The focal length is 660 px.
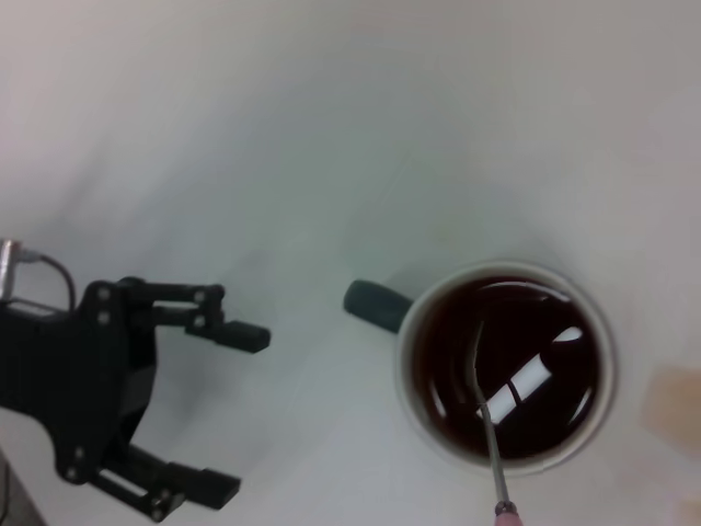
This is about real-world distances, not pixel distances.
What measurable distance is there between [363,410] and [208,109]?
0.199 meters

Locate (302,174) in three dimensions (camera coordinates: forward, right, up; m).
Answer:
(0.376, -0.031, 0.051)

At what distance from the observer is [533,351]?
1.035 ft

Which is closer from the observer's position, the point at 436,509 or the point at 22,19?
the point at 436,509

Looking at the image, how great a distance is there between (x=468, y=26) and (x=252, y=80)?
12.7 centimetres

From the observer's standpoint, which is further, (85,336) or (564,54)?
(564,54)

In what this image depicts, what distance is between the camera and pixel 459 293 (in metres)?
0.307

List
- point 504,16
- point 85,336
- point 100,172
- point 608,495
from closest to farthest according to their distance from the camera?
point 85,336 → point 608,495 → point 504,16 → point 100,172

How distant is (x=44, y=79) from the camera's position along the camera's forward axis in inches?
17.15

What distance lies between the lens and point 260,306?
37.4 cm

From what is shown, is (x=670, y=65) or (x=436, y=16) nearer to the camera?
(x=670, y=65)

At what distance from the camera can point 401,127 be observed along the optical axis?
0.363 m

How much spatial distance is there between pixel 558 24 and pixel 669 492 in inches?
9.25

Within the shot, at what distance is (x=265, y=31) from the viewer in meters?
0.394

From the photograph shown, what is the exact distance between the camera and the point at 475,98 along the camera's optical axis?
0.354 metres

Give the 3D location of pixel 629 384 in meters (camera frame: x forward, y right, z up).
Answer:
(0.316, 0.128, -0.057)

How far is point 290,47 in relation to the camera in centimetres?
38.8

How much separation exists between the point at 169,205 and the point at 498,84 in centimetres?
20.2

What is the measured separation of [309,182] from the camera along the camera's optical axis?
1.229ft

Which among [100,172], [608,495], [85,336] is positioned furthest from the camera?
[100,172]

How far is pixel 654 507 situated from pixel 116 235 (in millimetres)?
326

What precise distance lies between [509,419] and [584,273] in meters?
0.080

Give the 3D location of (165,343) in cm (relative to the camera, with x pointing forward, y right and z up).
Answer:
(38.7, -11.1, -4.6)
